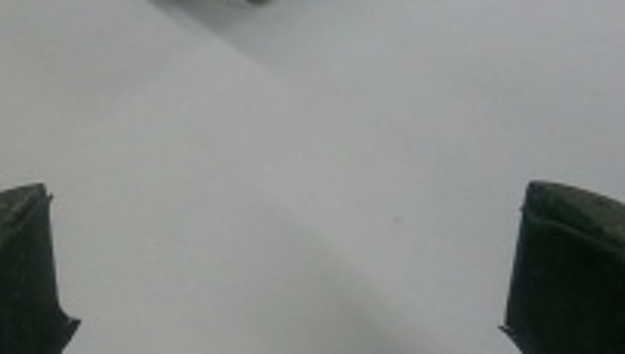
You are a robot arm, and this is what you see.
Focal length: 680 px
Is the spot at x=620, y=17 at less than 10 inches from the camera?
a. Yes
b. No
a
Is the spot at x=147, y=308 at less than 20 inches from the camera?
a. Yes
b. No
a
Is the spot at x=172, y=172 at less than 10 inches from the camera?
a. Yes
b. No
a
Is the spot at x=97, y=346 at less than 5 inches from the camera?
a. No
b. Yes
a
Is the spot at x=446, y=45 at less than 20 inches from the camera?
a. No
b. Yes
b
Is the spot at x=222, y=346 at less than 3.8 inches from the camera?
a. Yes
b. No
b
